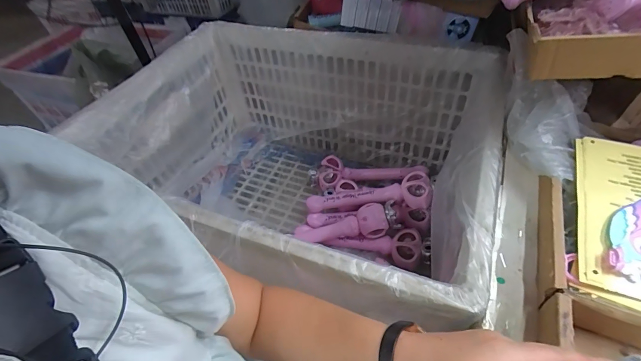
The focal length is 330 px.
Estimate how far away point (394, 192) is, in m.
0.866
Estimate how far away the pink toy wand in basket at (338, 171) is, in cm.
102.3
